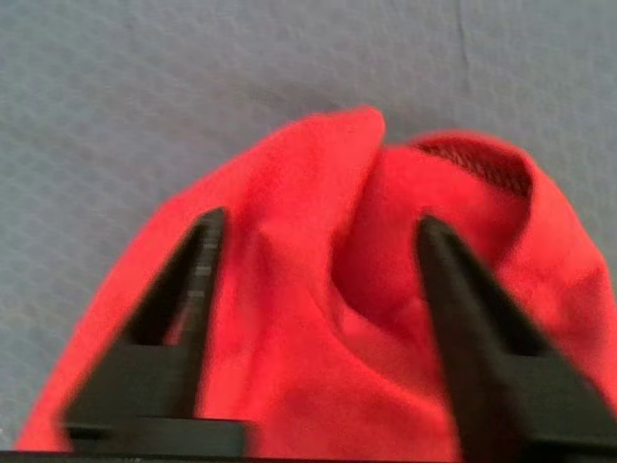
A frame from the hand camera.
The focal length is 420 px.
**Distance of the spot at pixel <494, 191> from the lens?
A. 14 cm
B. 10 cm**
A. 14 cm

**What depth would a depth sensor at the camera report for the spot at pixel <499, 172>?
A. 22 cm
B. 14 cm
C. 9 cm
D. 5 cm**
B. 14 cm

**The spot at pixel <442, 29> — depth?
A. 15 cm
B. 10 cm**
A. 15 cm

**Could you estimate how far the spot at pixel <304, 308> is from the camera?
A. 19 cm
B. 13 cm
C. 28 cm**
B. 13 cm

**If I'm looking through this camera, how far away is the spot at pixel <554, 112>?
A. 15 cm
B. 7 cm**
A. 15 cm

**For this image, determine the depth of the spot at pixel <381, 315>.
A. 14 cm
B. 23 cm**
A. 14 cm

